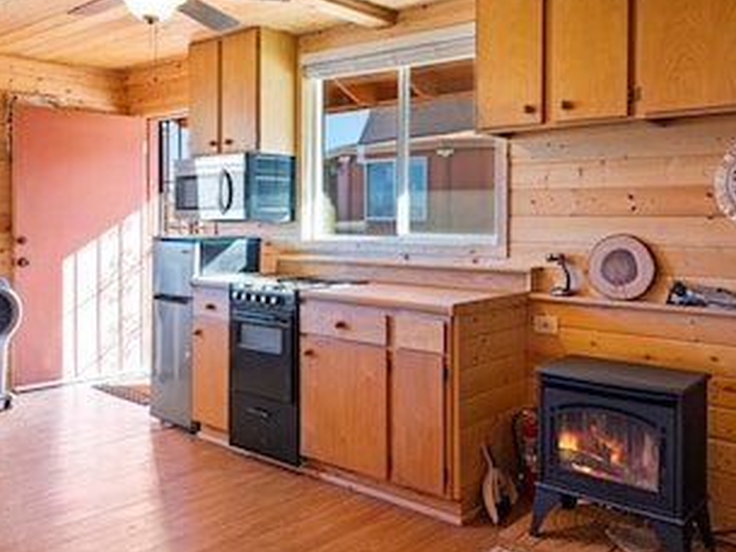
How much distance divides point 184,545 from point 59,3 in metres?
3.09

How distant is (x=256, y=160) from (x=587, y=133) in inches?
85.1

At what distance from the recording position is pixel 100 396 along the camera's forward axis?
18.1ft

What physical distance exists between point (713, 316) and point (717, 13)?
122 centimetres

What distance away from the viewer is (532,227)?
11.5 feet

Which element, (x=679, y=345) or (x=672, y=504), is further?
(x=679, y=345)

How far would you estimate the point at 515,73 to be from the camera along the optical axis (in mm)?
3114

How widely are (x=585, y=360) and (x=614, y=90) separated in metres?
1.15

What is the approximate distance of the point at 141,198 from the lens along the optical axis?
242 inches

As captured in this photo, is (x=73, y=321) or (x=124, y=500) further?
(x=73, y=321)

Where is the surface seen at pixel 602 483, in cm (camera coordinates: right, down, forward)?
(91, 80, 273)

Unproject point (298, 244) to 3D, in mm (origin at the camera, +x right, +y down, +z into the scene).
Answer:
(-439, -216, 4717)

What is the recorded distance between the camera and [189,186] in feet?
16.2

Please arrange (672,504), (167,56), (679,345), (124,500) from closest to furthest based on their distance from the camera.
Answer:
(672,504) → (679,345) → (124,500) → (167,56)

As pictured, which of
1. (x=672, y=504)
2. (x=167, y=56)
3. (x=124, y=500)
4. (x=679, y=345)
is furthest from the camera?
(x=167, y=56)

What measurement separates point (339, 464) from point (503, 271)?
126 centimetres

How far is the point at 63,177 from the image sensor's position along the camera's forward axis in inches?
224

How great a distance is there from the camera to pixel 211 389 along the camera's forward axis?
4.34 metres

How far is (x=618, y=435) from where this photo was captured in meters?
2.71

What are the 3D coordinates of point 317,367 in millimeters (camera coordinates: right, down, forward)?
(-244, 462, 3736)

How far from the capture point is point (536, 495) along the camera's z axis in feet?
9.60

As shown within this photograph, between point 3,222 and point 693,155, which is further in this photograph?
point 3,222

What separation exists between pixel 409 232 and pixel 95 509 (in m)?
2.10
